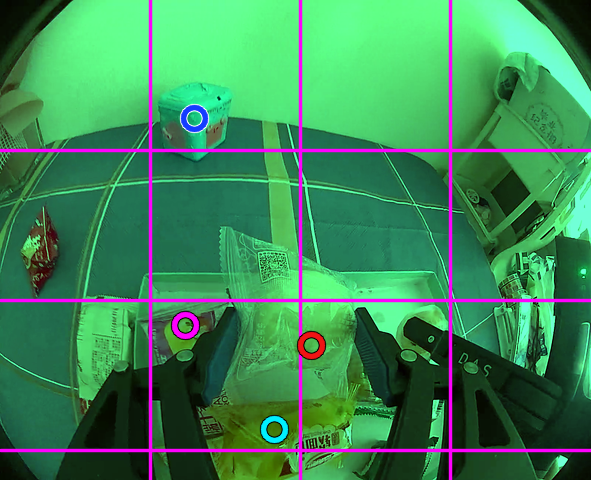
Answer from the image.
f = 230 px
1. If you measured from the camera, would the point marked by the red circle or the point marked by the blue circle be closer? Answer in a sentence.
Out of the point marked by the red circle and the point marked by the blue circle, closest to the camera is the point marked by the red circle.
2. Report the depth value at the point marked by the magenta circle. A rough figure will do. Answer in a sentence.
Along the camera's viewing axis, the point marked by the magenta circle is 12 cm out.
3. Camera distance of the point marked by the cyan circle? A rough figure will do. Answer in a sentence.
Relative to the camera, the point marked by the cyan circle sits at a depth of 9 cm.
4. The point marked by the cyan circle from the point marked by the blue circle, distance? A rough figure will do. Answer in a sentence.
The real-world distance between the point marked by the cyan circle and the point marked by the blue circle is approximately 29 cm.
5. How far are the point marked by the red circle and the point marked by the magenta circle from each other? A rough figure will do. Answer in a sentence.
The direct distance between the point marked by the red circle and the point marked by the magenta circle works out to 8 cm.
